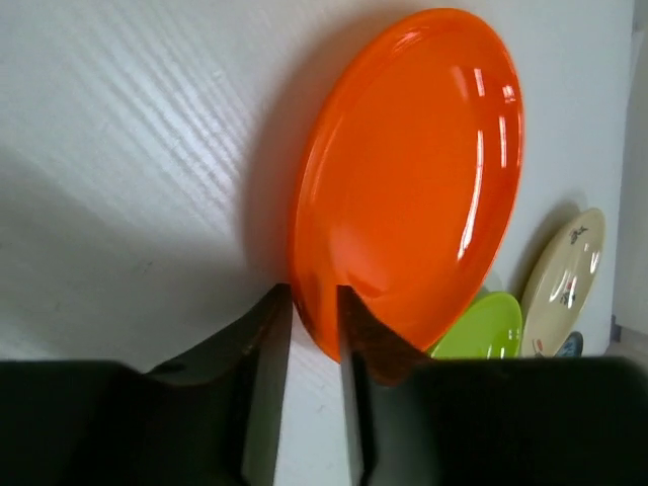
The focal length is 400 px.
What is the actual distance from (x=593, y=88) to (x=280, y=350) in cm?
30.7

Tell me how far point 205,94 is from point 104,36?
0.03m

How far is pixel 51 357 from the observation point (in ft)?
0.35

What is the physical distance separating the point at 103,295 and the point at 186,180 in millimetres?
39

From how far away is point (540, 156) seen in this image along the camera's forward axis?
265 mm

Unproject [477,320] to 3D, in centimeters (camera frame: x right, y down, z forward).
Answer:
(9.7, 4.6, 25.3)

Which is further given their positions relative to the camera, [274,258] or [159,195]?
[274,258]

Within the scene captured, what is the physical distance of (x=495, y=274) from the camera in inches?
10.78

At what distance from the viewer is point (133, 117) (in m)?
0.10

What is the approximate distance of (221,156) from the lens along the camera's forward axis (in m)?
0.12

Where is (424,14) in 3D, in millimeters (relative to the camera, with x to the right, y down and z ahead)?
(34, -82, 137)

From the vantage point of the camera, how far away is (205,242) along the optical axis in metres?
0.12

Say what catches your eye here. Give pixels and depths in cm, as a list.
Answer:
- orange plate (415, 172): 17.0 cm

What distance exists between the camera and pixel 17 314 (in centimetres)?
9.7

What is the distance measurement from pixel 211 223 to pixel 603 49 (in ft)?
1.02

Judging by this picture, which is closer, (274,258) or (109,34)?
(109,34)

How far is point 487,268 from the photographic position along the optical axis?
0.21 meters

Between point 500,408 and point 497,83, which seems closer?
point 500,408
